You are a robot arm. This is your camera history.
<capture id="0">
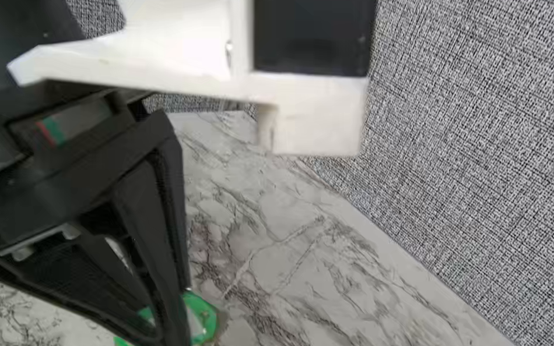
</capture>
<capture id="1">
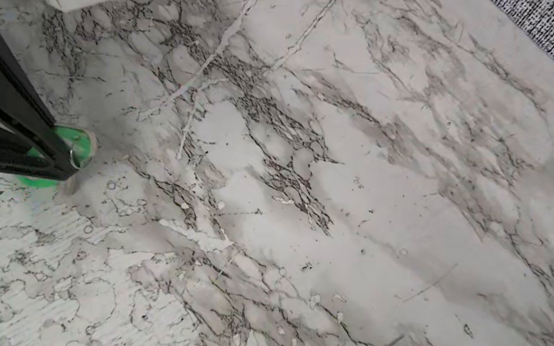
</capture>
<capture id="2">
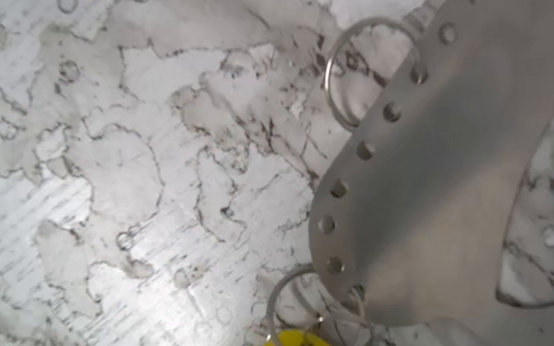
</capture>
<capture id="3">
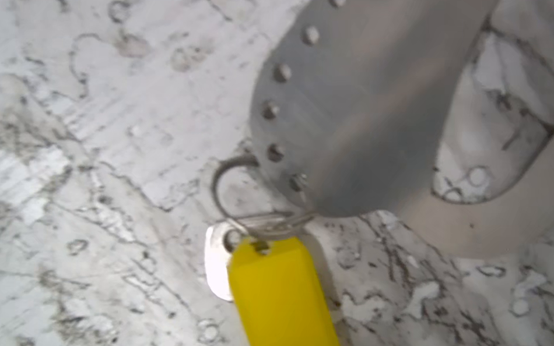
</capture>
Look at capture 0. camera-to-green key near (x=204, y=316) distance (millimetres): 154
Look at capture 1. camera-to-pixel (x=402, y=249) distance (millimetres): 271
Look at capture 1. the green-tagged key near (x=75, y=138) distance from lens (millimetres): 225
